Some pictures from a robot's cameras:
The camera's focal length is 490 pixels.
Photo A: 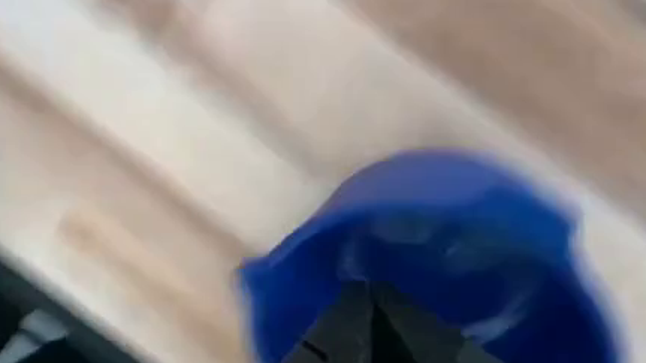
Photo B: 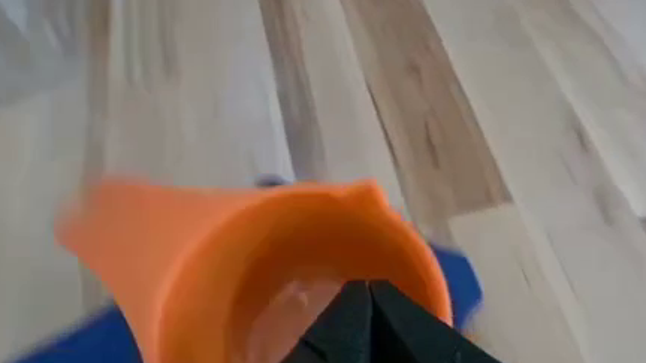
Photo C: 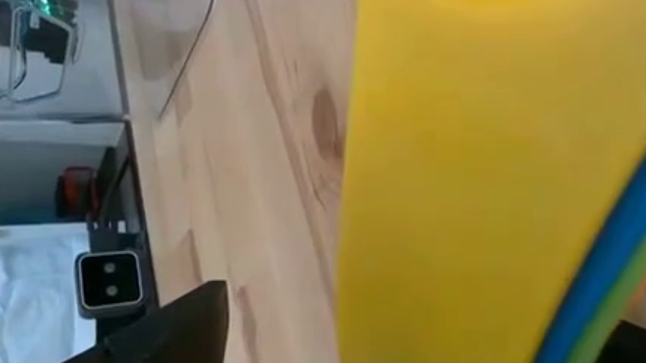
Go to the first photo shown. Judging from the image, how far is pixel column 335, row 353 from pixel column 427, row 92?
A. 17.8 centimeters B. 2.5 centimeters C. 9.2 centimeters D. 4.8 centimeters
C
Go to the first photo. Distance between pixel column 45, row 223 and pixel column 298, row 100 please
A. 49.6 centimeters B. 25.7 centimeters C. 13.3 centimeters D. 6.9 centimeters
C
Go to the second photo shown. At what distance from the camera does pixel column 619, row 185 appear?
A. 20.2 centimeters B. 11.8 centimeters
A
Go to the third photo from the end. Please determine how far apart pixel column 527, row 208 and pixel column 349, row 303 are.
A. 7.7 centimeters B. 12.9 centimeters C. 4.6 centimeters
A
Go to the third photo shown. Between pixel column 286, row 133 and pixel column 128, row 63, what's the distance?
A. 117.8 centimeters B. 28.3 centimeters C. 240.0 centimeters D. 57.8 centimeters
B
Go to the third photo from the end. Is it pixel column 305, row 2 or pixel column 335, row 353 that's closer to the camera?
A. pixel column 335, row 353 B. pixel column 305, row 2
A
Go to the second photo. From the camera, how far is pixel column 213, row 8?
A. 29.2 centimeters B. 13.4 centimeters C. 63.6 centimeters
A
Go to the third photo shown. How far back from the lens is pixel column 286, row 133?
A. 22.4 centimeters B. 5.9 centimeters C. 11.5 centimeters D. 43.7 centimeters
A
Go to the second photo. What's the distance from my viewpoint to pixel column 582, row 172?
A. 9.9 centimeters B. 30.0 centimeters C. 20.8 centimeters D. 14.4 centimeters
C
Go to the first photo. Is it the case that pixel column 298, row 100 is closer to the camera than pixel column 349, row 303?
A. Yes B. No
B
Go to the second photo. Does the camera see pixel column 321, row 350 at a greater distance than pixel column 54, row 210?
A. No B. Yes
A
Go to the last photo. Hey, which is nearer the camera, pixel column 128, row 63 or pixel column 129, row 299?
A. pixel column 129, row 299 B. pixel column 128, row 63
A
